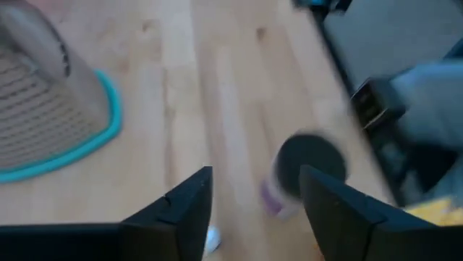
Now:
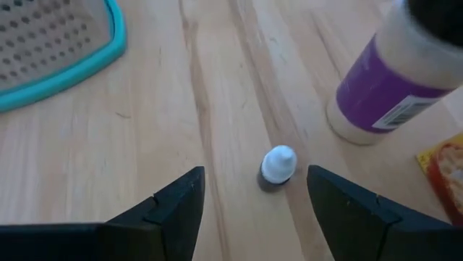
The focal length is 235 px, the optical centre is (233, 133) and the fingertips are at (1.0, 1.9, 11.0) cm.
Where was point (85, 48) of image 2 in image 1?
[86, 135]
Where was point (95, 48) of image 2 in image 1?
[94, 134]
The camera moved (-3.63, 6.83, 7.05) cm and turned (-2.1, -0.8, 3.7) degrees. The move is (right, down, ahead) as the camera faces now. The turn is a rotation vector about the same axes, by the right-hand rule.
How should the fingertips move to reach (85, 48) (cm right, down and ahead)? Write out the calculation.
In image 1: (86, 135)
Lens distortion: small
Corrected for the turn = (86, 135) rotated by (2.1, 0.8, -3.7) degrees = (91, 136)
Disparity in y = 136 - 48 = 88 px
Pixels from centre = 136 - 133 = 3 px
Depth = (focal length × move down - pixels from centre × move ahead) / disparity = (235 × 6.83 - 3 × 7.05) / 88 = (1605.05 - 21.15) / 88 = 1583.9 / 88 = 18.0 cm
Right of the camera ≈ -11.5 cm
Down from the camera ≈ -6.6 cm
Offset = (right, down, depth) - fingertips = (-11.5, -6.6, 18.0) - (1.0, 1.9, 11.0) = (-12.5, -8.5, 7.0) cm
Between the fingers? no
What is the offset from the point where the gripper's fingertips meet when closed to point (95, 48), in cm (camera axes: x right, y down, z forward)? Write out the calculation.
In image 1: (94, 134)
Lens distortion: small
Corrected for the turn = (94, 134) rotated by (2.1, 0.8, -3.7) degrees = (98, 134)
Disparity in y = 134 - 48 = 86 px
Pixels from centre = 134 - 133 = 1 px
Depth = (focal length × move down - pixels from centre × move ahead) / disparity = (235 × 6.83 - 1 × 7.05) / 86 = (1605.05 - 7.05) / 86 = 1598 / 86 = 18.6 cm
Right of the camera ≈ -11.1 cm
Down from the camera ≈ -6.7 cm
Offset = (right, down, depth) - fingertips = (-11.1, -6.7, 18.6) - (1.0, 1.9, 11.0) = (-12.1, -8.6, 7.6) cm
Between the fingers? no
